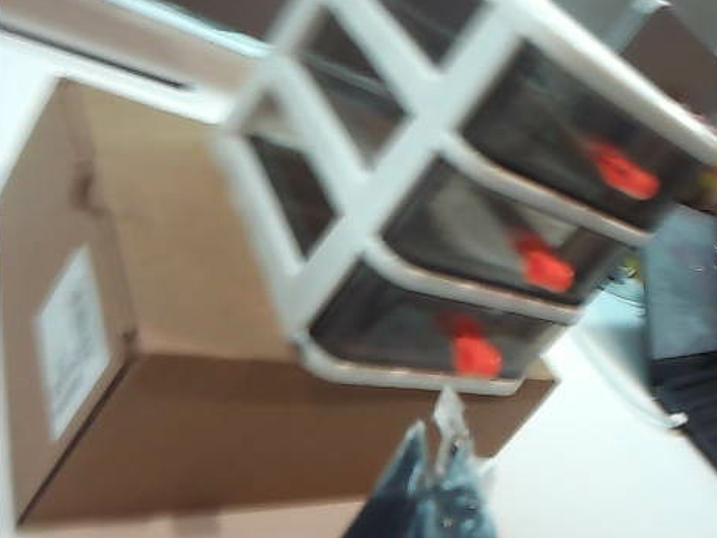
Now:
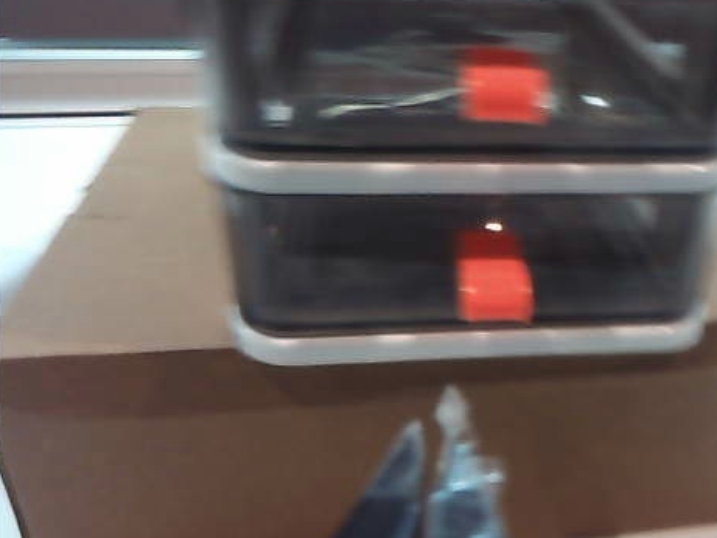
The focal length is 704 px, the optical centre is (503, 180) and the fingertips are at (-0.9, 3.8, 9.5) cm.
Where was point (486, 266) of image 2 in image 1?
[474, 343]
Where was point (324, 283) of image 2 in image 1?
[383, 336]
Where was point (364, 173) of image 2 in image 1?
[456, 288]
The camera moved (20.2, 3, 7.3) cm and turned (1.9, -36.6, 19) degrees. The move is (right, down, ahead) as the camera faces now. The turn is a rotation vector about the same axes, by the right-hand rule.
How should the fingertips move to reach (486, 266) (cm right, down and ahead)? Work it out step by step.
Match in image 1: (474, 343)
Lens distortion: small
With the camera's turn undone = (474, 343) rotated by (-1.9, 36.6, -19) degrees = (1057, 322)
Parallax in x = 1057 - 486 = 571 px
Pixels from centre = 1057 - 503 = 554 px
Depth = (focal length × move right - pixels from centre × move ahead) / parallax = (704 × 20.2 - 554 × 7.3) / 571 = (14220.8 - 4044.2) / 571 = 10176.6 / 571 = 17.8 cm
Right of the camera = (x - centre x) × depth / focal length = (486 - 503) × 17.8 / 704 = -0.4 cm
Down from the camera = (y - centre y) × depth / focal length = (266 - 180) × 17.8 / 704 = 2.2 cm
From the fingertips = (right, down, depth) - fingertips = (-0.4, 2.2, 17.8) - (-0.9, 3.8, 9.5) = (0.5, -1.6, 8.3) cm
If I closed now, would that point be between the fingertips? no
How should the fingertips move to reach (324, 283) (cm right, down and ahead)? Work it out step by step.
Match in image 1: (383, 336)
Lens distortion: small
With the camera's turn undone = (383, 336) rotated by (-1.9, 36.6, -19) degrees = (928, 335)
Parallax in x = 928 - 324 = 604 px
Pixels from centre = 928 - 503 = 425 px
Depth = (focal length × move right - pixels from centre × move ahead) / parallax = (704 × 20.2 - 425 × 7.3) / 604 = (14220.8 - 3102.5) / 604 = 11118.3 / 604 = 18.4 cm
Right of the camera = (x - centre x) × depth / focal length = (324 - 503) × 18.4 / 704 = -4.7 cm
Down from the camera = (y - centre y) × depth / focal length = (283 - 180) × 18.4 / 704 = 2.7 cm
From the fingertips = (right, down, depth) - fingertips = (-4.7, 2.7, 18.4) - (-0.9, 3.8, 9.5) = (-3.8, -1.1, 8.9) cm
If I closed now, would that point be between the fingertips? no
